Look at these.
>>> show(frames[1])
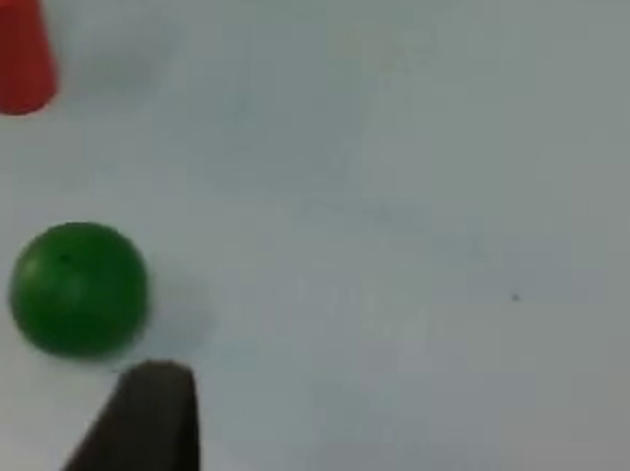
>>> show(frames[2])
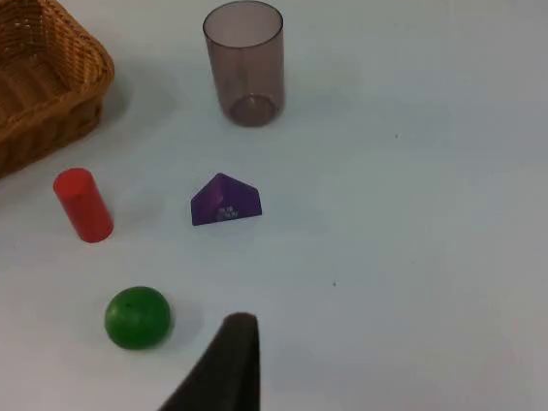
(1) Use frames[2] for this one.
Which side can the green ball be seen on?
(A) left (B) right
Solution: A
